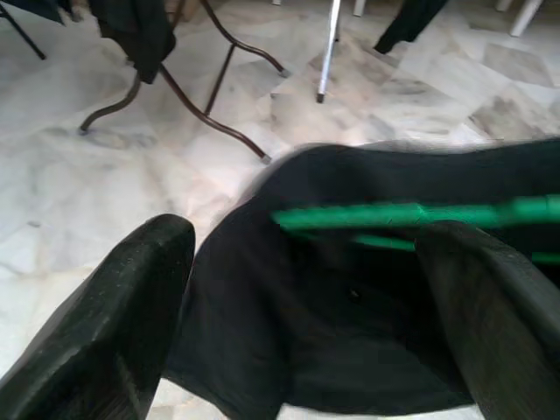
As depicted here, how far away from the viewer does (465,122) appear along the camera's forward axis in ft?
3.81

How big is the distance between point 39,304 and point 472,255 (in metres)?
0.92

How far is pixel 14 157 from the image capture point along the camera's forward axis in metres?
0.97

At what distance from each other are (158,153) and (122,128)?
0.16 meters

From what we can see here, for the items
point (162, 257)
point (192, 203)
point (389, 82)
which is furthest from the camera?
point (389, 82)

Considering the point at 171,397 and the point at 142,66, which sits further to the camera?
the point at 171,397

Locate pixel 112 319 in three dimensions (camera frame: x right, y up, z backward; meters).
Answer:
(-0.028, -0.018, -0.057)

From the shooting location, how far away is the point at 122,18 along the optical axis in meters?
0.50

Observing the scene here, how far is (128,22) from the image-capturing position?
0.50 meters

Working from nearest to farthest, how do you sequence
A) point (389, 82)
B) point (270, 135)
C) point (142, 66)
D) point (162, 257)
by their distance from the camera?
1. point (162, 257)
2. point (142, 66)
3. point (270, 135)
4. point (389, 82)

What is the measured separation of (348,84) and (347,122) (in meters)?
0.19

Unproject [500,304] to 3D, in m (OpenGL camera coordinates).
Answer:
(0.040, -0.017, -0.065)

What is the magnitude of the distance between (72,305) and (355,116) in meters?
1.16

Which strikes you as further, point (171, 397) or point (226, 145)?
point (226, 145)

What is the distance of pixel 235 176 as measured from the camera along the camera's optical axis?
97.3 centimetres

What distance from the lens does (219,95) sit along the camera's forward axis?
3.797 ft

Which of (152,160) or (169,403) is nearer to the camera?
(169,403)

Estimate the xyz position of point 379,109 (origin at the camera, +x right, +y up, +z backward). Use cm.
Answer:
(31.4, 33.2, -116.6)

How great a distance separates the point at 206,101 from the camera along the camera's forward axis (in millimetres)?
1136

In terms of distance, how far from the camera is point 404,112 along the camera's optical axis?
1.17 metres

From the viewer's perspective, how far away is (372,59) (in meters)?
1.32

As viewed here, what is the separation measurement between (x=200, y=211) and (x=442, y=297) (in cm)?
85.6

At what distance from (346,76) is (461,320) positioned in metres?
1.29
